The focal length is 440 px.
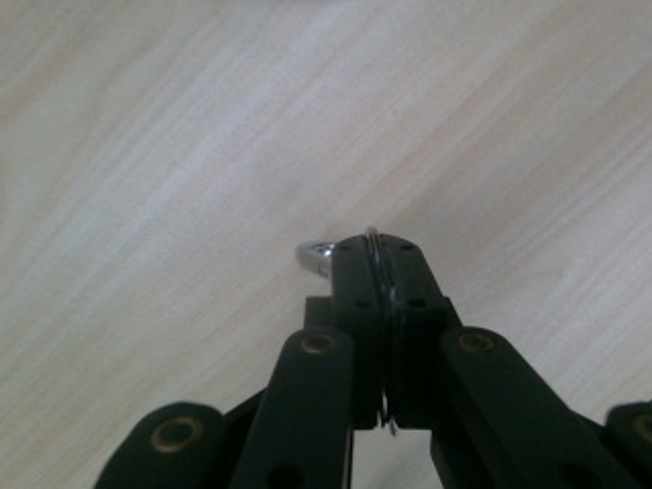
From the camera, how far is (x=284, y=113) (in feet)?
0.55

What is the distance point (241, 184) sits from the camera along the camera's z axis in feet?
0.56

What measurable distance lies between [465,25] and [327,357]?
0.15m

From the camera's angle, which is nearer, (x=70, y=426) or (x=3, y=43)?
(x=3, y=43)

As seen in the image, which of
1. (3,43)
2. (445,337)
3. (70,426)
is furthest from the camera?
(70,426)

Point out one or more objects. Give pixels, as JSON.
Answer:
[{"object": "key ring", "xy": [318, 257]}]

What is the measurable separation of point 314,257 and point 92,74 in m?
0.11

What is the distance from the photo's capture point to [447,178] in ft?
0.56

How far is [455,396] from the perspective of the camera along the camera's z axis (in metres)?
0.07

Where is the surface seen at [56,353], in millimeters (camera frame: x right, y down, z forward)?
(-108, 44, 177)

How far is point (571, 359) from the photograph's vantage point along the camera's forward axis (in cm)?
18.1

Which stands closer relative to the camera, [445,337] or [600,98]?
[445,337]

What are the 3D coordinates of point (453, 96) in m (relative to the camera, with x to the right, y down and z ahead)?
(0.048, -0.056, 0.166)

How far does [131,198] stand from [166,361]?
6.6 centimetres

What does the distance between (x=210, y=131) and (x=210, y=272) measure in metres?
0.05

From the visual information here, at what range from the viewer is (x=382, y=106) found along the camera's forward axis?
0.546 ft

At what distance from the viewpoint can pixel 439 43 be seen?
16.4 cm

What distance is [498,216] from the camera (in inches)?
6.80
